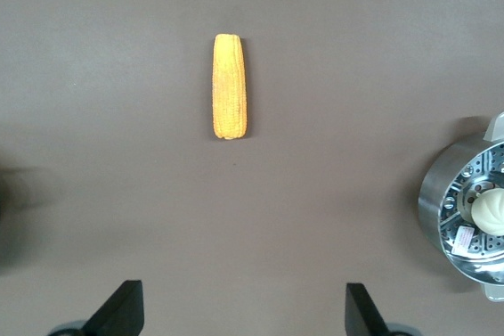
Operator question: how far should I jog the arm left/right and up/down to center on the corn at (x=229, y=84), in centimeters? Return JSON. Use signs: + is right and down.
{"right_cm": -4.6, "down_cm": -13.9}

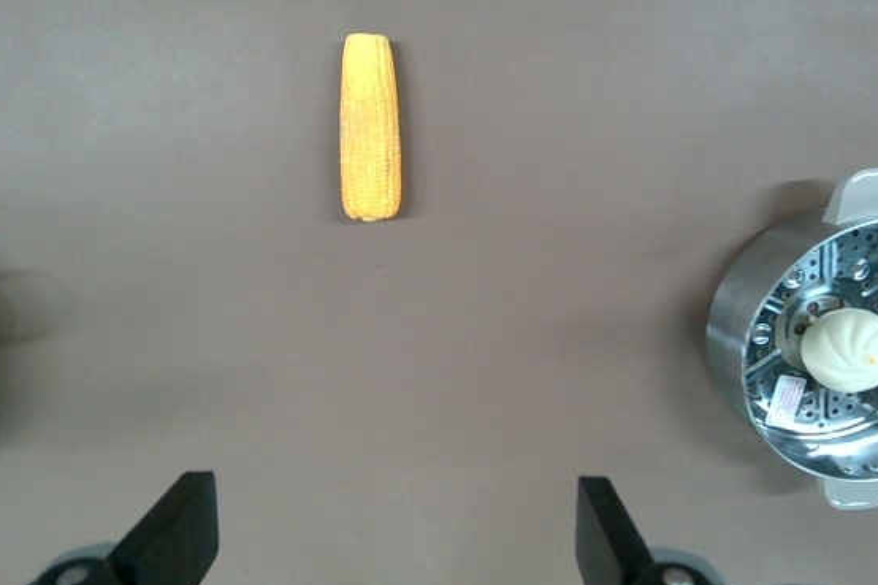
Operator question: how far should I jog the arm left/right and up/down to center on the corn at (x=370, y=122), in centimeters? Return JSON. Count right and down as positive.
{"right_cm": -4.6, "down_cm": -13.9}

